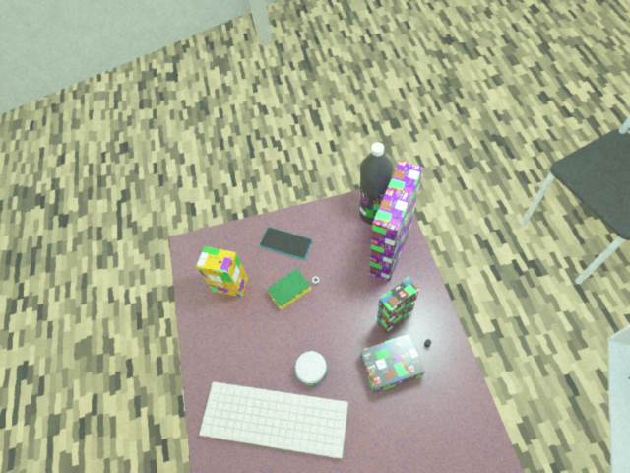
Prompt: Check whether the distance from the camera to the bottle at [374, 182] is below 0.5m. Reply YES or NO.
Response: NO

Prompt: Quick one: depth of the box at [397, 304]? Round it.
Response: around 1.1m

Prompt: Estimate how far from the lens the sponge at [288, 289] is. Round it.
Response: around 1.3m

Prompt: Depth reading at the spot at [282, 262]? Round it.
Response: around 1.4m

